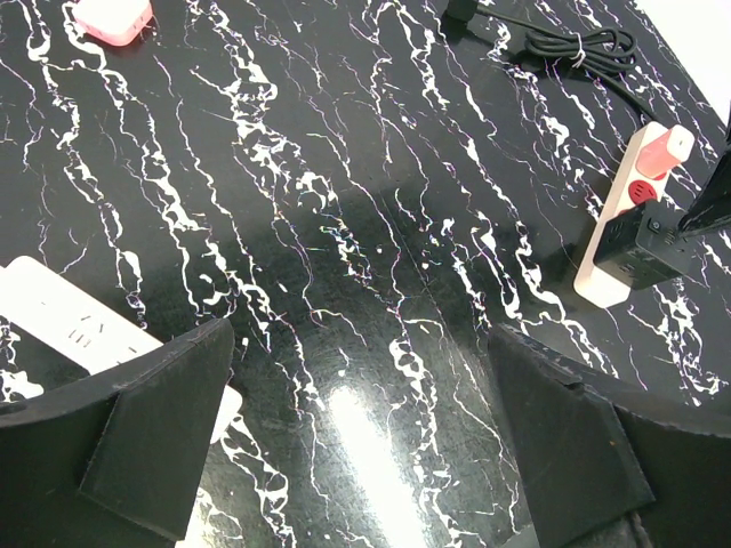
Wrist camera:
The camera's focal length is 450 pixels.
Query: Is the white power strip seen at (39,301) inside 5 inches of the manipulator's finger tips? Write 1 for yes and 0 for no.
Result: 0
